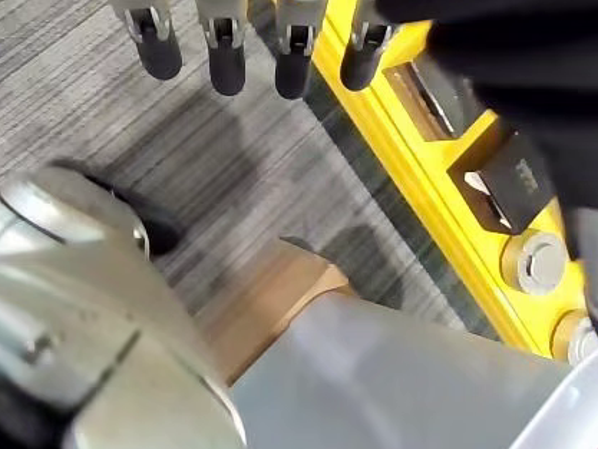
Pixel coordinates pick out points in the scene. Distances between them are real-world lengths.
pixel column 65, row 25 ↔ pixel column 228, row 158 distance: 26 centimetres
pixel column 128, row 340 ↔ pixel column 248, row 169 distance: 48 centimetres
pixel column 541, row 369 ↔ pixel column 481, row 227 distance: 27 centimetres
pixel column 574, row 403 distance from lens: 25 centimetres
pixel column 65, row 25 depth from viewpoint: 52 centimetres
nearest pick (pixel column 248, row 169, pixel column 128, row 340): Pixel column 128, row 340
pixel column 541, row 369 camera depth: 29 centimetres
